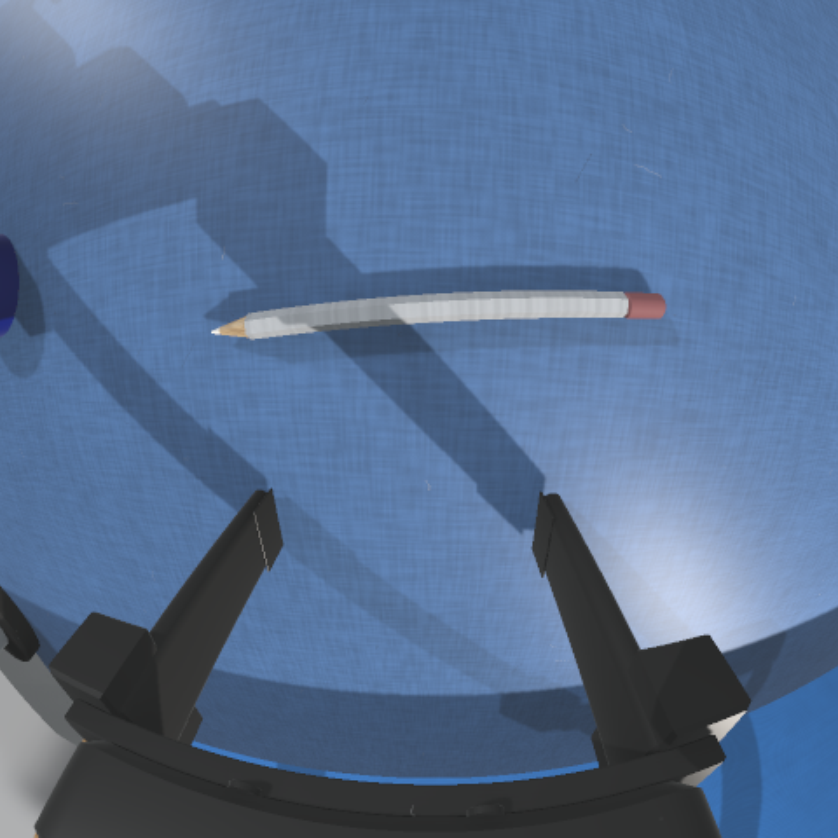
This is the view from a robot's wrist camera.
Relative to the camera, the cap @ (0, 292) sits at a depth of 0.090 m.
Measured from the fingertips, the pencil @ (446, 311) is 0.069 m away.
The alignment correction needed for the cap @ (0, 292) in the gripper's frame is 0.166 m left and 0.094 m up.
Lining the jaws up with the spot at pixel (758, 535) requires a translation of 0.162 m right and 0.023 m down.
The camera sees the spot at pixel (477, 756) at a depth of 0.198 m.
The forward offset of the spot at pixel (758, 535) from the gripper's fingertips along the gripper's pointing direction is 0.005 m.
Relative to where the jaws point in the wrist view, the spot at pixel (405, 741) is 0.168 m down.
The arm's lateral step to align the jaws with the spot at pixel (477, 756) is 0.038 m right.
